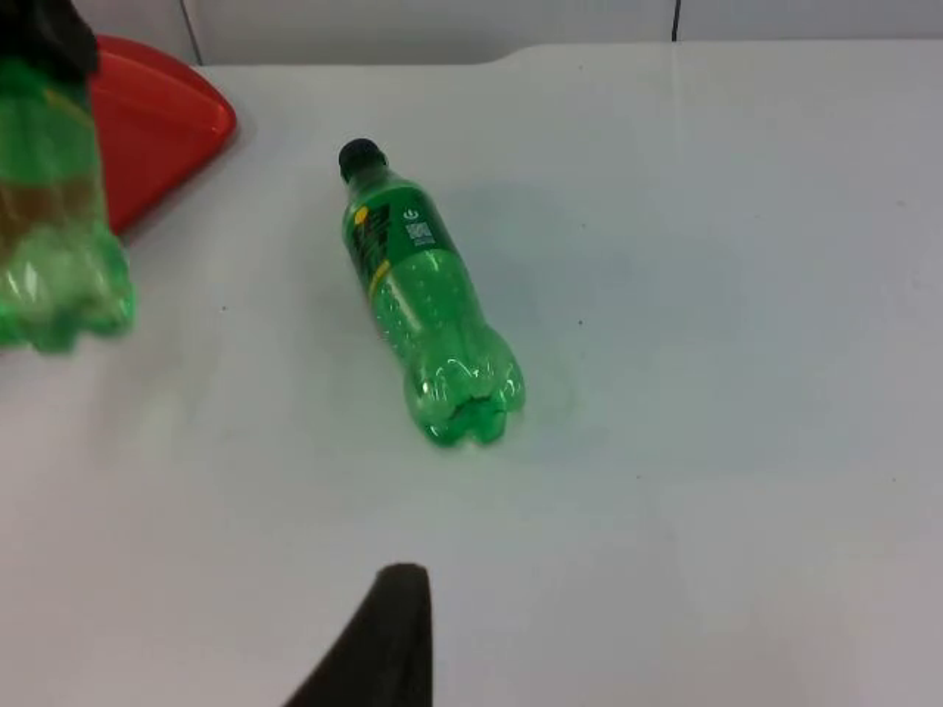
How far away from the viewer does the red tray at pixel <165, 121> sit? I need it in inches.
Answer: 26.5in from the camera.
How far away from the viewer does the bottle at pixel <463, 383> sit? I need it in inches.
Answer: 17.6in from the camera.
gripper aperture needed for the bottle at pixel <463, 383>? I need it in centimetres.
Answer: Somewhere near 5.6cm.
